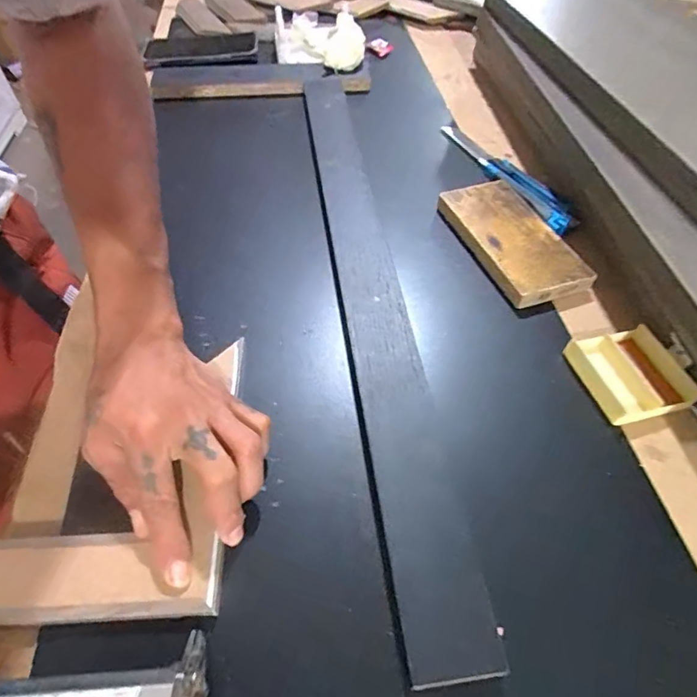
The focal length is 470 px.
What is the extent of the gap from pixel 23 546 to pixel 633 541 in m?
0.37

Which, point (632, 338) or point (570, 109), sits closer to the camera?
point (632, 338)

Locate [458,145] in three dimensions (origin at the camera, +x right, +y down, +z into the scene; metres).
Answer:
(0.131, -0.241, 0.567)

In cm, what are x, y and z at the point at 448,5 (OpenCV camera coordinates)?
(16.0, -54.6, 76.6)

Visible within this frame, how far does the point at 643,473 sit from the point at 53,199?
0.82 metres

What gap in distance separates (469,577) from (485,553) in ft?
0.06

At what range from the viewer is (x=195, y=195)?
1.678 ft

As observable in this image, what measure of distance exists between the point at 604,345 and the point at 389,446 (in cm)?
19.9

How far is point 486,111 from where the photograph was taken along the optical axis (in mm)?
616

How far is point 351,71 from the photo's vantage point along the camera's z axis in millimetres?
637

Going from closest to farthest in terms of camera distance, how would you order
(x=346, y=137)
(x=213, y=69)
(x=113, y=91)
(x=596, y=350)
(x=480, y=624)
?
1. (x=480, y=624)
2. (x=113, y=91)
3. (x=596, y=350)
4. (x=346, y=137)
5. (x=213, y=69)

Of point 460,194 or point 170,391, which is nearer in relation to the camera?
point 170,391

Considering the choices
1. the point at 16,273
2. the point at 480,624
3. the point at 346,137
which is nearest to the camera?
the point at 480,624

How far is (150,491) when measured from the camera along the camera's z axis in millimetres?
266

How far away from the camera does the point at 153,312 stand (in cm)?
32.5

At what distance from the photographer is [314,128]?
57.5cm

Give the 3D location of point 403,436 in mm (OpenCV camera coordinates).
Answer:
(37, 60, 318)

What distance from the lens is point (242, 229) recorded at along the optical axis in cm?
48.6

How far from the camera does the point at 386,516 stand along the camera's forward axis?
28.6 cm

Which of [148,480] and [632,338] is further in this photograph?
[632,338]

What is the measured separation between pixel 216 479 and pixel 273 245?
0.28 m

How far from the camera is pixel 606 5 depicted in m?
0.59

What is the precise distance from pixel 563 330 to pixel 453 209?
16.2 centimetres
